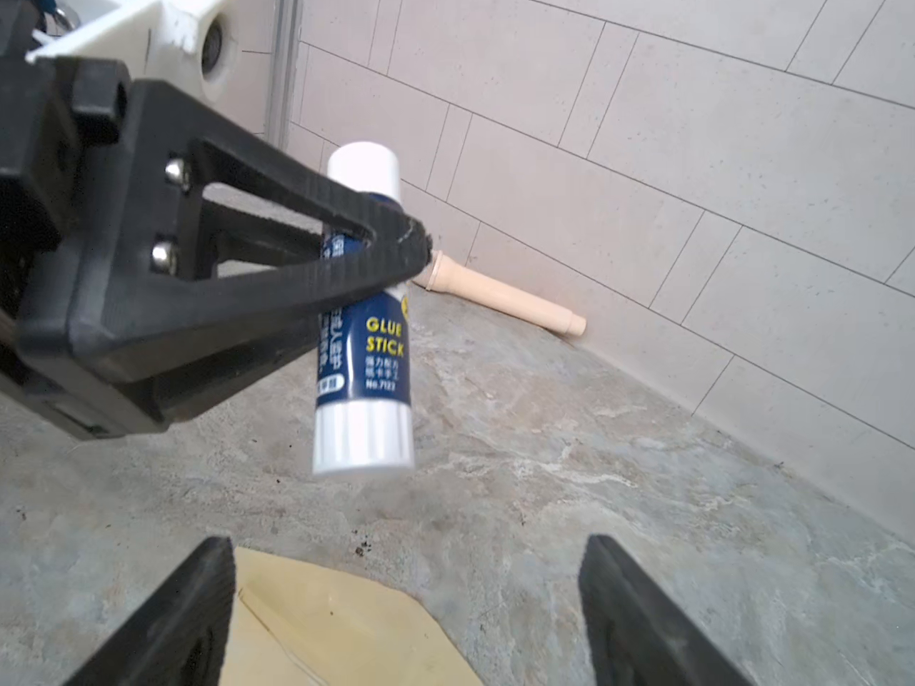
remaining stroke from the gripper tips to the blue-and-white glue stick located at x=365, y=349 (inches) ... 1.6
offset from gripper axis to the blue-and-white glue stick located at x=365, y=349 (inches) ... 0.3 to the left, 0.8 up
